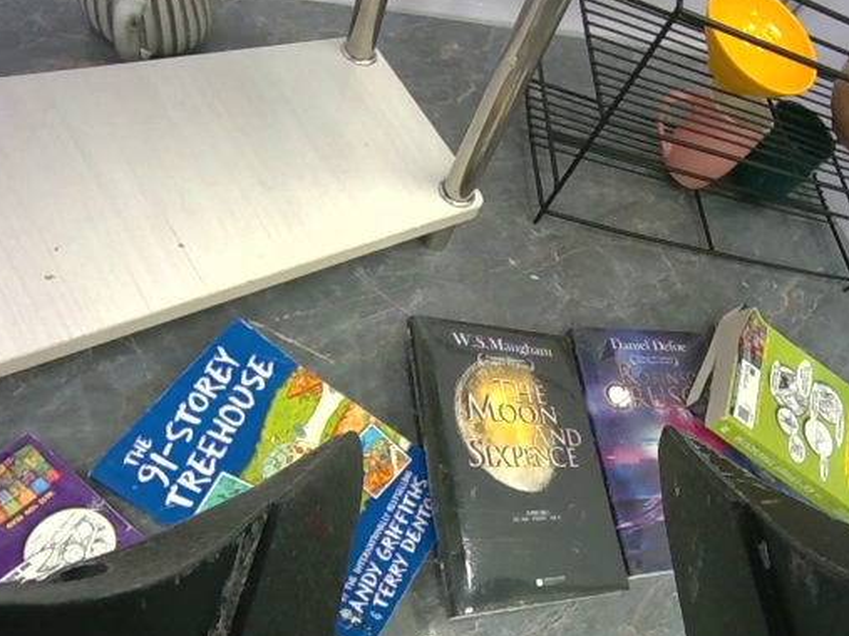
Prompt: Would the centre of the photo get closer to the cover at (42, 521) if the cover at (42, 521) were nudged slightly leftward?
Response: no

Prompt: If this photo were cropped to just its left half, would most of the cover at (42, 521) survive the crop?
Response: yes

